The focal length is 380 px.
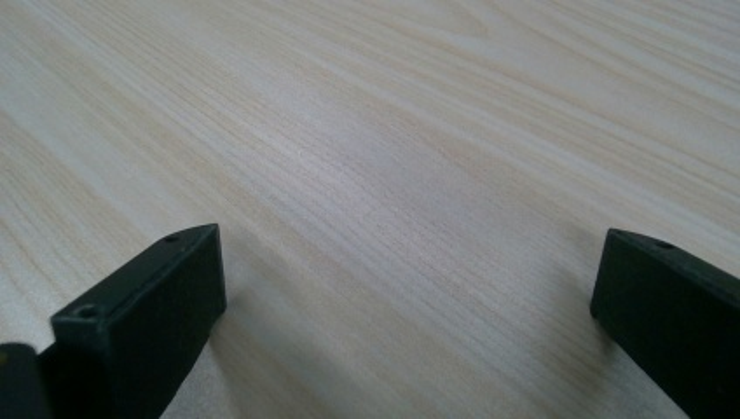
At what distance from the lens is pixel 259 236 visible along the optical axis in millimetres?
105

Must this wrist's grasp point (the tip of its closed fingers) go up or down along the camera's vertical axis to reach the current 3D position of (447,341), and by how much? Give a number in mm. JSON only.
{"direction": "down", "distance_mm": 26}

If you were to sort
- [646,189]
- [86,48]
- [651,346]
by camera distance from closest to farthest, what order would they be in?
[651,346]
[646,189]
[86,48]

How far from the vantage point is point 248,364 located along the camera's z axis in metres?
0.09

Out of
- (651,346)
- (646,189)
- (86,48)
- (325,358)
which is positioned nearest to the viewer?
(651,346)

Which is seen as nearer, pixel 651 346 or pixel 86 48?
pixel 651 346

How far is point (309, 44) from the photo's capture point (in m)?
0.14

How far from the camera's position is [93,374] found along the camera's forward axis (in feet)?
0.16

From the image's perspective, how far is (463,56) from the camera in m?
0.14

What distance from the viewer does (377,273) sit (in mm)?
101

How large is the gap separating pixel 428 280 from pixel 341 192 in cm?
3.6

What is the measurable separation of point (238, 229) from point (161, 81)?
68mm

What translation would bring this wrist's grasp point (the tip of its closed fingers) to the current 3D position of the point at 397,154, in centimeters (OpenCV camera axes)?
(0.0, -2.4, 0.6)

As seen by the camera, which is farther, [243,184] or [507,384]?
[243,184]

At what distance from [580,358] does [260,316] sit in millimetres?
79

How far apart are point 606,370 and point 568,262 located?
0.03 m

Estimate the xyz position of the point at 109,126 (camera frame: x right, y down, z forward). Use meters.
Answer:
(-0.085, -0.027, 0.123)

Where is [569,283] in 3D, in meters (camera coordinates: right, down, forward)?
(0.053, 0.020, 0.099)

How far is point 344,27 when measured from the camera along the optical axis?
145 mm

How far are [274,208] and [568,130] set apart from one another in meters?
0.10

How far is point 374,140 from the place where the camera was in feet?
0.40

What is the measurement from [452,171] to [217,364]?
82mm

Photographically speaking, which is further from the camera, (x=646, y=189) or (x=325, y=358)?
(x=646, y=189)

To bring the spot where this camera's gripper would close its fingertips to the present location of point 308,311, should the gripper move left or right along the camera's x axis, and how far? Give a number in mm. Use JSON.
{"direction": "left", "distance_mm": 24}

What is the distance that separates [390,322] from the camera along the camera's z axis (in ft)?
0.31

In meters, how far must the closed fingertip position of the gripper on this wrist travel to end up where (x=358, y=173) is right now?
0.02

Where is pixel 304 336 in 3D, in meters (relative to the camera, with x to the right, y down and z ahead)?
(-0.016, 0.031, 0.093)
